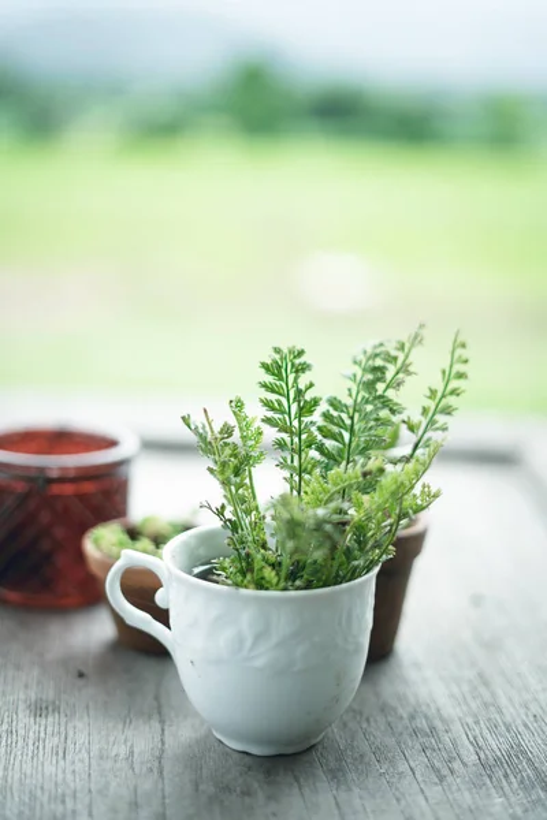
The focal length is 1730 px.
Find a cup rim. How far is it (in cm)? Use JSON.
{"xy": [242, 589], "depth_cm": 64.7}
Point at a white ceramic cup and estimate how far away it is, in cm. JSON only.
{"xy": [255, 647], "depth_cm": 64.9}
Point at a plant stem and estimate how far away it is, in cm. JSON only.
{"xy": [289, 422], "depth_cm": 67.9}
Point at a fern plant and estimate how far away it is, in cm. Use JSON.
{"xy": [327, 468], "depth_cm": 68.2}
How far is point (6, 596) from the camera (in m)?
0.825
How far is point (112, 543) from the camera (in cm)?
78.0
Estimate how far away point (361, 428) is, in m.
0.678
